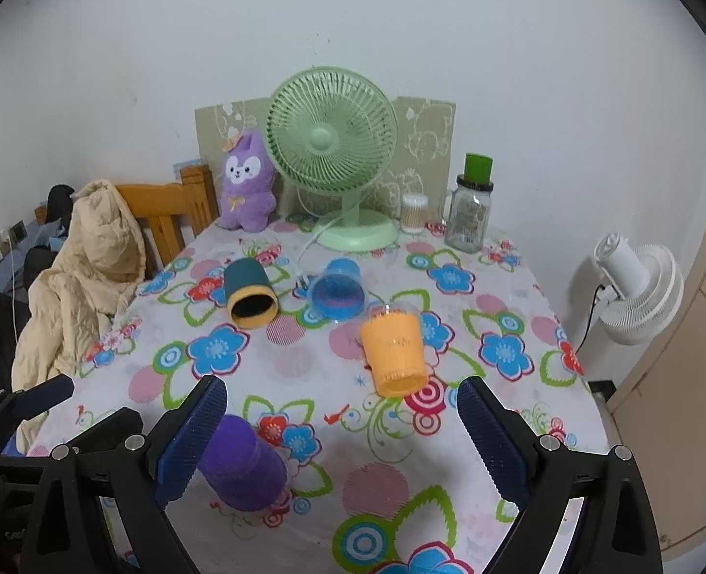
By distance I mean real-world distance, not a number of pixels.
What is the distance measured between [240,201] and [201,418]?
0.58 meters

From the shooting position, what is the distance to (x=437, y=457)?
0.24m

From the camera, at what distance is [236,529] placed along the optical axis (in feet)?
0.57

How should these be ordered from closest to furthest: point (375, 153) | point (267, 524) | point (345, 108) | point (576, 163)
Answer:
point (267, 524)
point (345, 108)
point (375, 153)
point (576, 163)

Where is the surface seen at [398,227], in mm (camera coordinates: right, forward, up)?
(99, 634, 128)

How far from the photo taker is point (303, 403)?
0.29 meters

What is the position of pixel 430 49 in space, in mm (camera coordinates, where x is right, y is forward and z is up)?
(162, 452, 483)

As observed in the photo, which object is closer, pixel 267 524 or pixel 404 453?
pixel 267 524

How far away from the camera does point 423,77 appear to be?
49.3 centimetres

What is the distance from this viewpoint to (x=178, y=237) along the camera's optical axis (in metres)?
0.74

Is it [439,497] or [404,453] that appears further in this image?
[404,453]

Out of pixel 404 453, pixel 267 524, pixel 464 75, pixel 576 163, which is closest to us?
pixel 267 524

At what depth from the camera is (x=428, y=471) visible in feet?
0.75

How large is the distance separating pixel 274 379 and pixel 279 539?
0.583ft

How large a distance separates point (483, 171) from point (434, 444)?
1.473 feet

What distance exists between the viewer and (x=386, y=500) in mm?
208

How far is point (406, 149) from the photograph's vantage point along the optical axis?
591 mm

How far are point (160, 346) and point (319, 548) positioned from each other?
32.0 centimetres

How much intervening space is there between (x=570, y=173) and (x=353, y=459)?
75.6 cm

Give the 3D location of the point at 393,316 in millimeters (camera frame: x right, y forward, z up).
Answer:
(41, 303, -30)

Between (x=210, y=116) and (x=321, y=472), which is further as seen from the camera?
(x=210, y=116)

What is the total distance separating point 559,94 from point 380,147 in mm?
489

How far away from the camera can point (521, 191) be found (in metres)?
0.60
